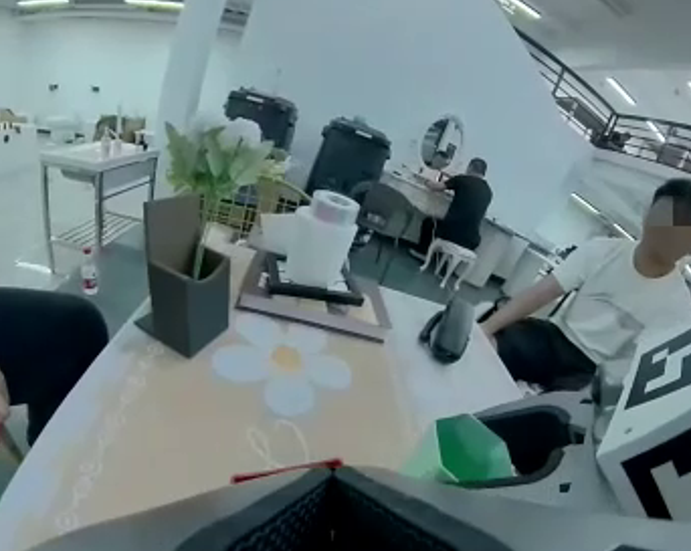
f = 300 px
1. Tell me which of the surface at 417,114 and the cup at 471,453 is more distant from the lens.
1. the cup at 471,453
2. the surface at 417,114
2
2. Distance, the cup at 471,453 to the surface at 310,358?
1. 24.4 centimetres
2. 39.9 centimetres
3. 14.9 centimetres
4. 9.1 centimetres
1
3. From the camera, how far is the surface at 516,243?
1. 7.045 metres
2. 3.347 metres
2
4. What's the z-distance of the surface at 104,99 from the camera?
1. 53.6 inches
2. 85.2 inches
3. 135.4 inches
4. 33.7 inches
3
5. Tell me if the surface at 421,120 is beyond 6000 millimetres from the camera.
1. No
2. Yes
1
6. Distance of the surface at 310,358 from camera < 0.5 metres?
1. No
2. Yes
2
